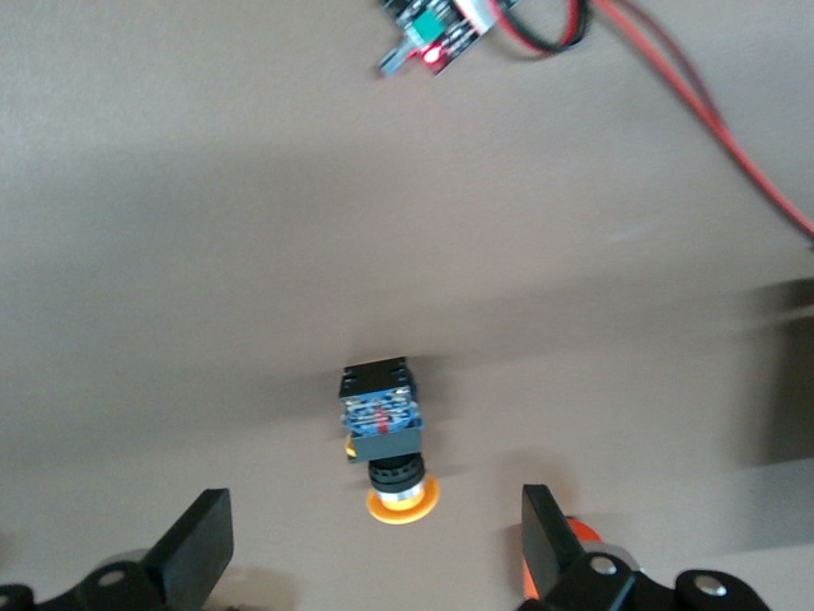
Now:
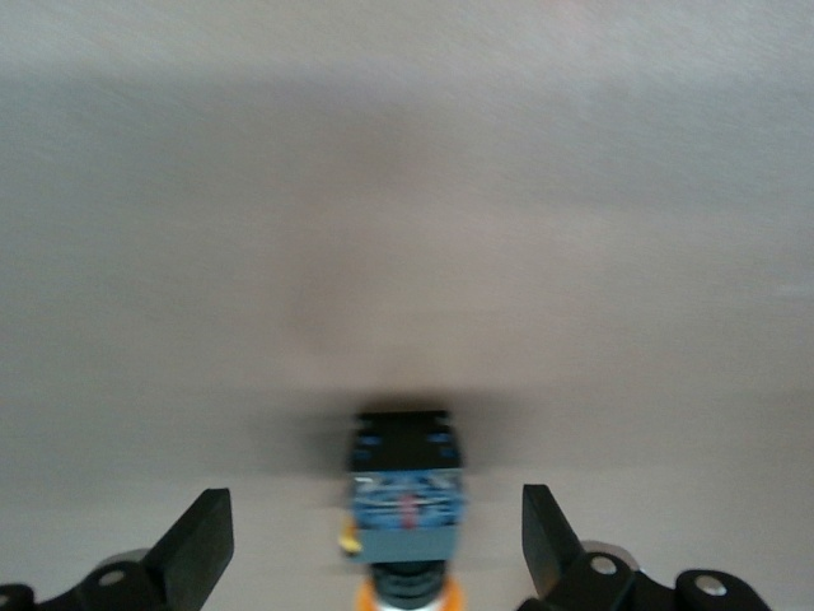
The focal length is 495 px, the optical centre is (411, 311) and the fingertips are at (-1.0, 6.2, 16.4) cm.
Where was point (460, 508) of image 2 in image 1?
[416, 414]
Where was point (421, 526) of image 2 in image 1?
[392, 430]
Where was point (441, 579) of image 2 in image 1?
[417, 471]
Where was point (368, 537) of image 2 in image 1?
[357, 443]
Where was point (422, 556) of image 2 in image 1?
[398, 452]
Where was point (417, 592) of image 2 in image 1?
[401, 479]
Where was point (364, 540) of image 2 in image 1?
[355, 445]
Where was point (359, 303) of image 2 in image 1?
[328, 290]
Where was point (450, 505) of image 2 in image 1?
[409, 412]
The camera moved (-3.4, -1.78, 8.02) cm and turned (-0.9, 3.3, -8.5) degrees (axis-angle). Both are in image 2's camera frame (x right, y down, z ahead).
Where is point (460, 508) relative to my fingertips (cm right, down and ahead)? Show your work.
Match in image 1: (416, 414)
Lens distortion: small
With the camera's turn undone = (416, 414) rotated by (0.9, -3.3, 8.5) degrees = (373, 404)
Disparity in y = 404 - 508 = -104 px
Pixels from centre = 404 - 311 = 93 px
Depth = (focal length * move down - pixels from centre * move ahead) / disparity = (495 * (-1.78) - 93 * 8.02) / (-104) = (-881.1 - 745.86) / (-104) = -1626.96 / (-104) = 15.6 cm
Right of the camera = (x - centre x) * depth / focal length = (460 - 411) * 15.6 / 495 = 1.5 cm
Down from the camera = (y - centre y) * depth / focal length = (508 - 311) * 15.6 / 495 = 6.2 cm
Offset = (right, down, depth) - fingertips = (1.5, 6.2, 15.6) - (-1.0, 6.2, 16.4) = (2.5, 0.0, -0.8) cm
Between the fingers? maybe
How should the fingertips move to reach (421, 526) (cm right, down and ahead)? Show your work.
Match in image 1: (392, 430)
Lens distortion: small
With the camera's turn undone = (392, 430) rotated by (0.9, -3.3, 8.5) degrees = (347, 416)
Disparity in y = 416 - 526 = -110 px
Pixels from centre = 416 - 311 = 105 px
Depth = (focal length * move down - pixels from centre * move ahead) / disparity = (495 * (-1.78) - 105 * 8.02) / (-110) = (-881.1 - 842.1) / (-110) = -1723.2 / (-110) = 15.7 cm
Right of the camera = (x - centre x) * depth / focal length = (421 - 411) * 15.7 / 495 = 0.3 cm
Down from the camera = (y - centre y) * depth / focal length = (526 - 311) * 15.7 / 495 = 6.8 cm
Offset = (right, down, depth) - fingertips = (0.3, 6.8, 15.7) - (-1.0, 6.2, 16.4) = (1.3, 0.6, -0.7) cm
Between the fingers? yes
